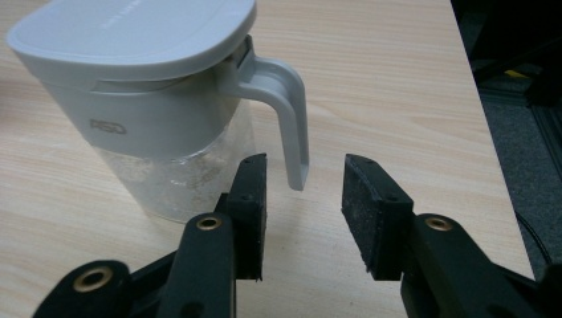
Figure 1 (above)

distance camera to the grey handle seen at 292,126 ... 13.0 centimetres
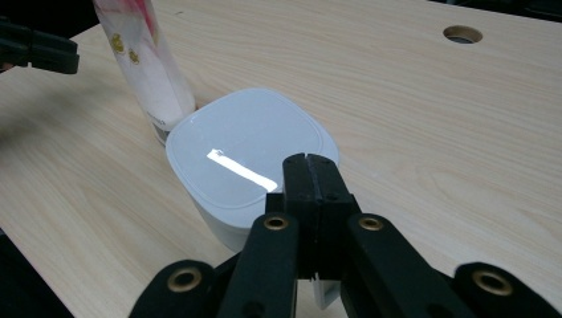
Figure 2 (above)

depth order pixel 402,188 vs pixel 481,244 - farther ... pixel 402,188
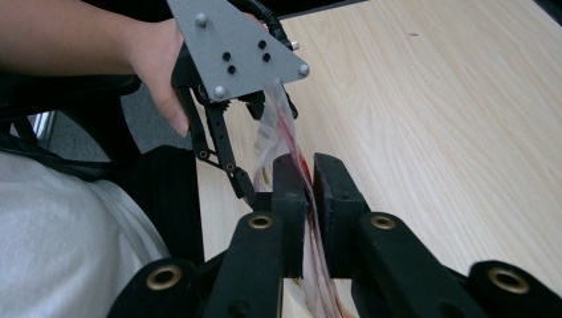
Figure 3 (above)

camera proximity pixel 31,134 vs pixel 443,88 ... pixel 443,88
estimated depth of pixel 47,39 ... 27.7 centimetres
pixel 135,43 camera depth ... 24.2 centimetres
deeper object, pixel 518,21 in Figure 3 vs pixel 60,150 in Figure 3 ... pixel 60,150 in Figure 3
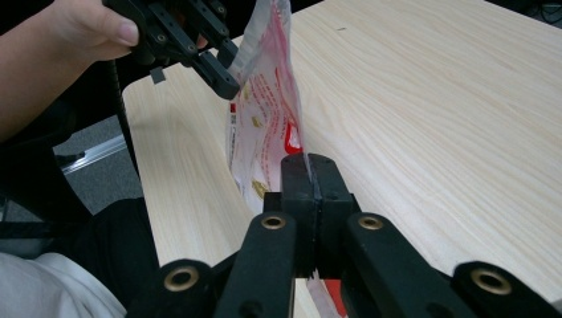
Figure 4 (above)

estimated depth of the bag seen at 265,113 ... 14.9 centimetres
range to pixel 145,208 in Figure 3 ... 43.6 centimetres
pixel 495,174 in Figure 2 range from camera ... 25.6 centimetres
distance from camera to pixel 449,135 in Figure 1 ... 21.9 centimetres
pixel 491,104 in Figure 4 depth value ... 33.9 centimetres
